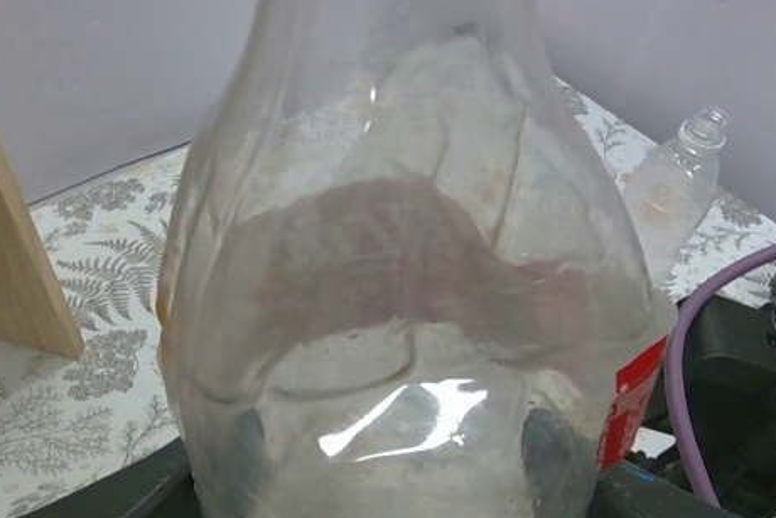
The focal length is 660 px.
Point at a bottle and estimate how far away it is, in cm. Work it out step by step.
Position in the image: (670, 191)
Edge pixels: (638, 167), (707, 210)
Apparent span = √((707 − 638)² + (210 − 167)²) = 81 px
Real span ≈ 6.0 cm
Depth = focal length × real span ÷ apparent span = 660 × 6.0 ÷ 81 = 48.9 cm
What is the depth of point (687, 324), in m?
0.292
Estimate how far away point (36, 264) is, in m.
0.425
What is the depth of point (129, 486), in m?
0.095
